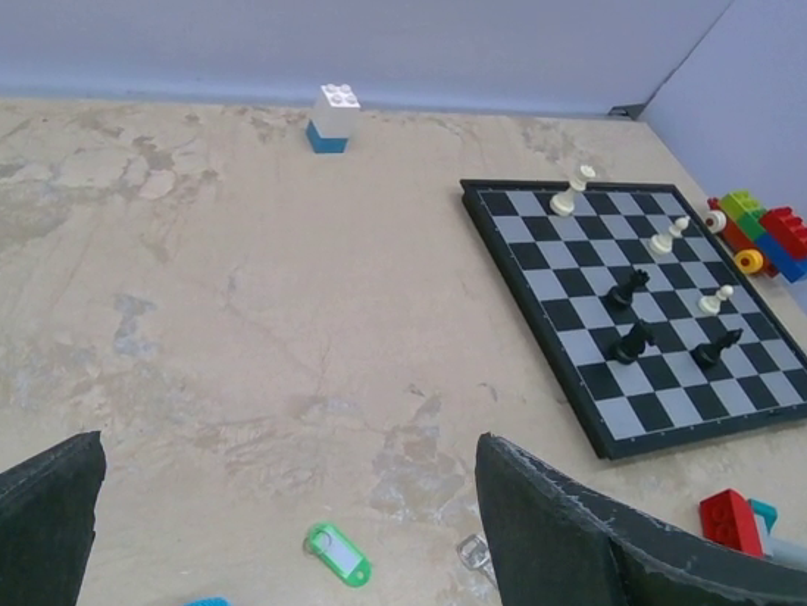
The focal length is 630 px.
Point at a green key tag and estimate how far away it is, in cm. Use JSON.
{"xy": [332, 547], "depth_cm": 41.5}
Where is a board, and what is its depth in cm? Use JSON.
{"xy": [653, 406], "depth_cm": 54.7}
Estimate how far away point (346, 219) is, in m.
0.60
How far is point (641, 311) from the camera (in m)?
0.62
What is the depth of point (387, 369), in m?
0.51
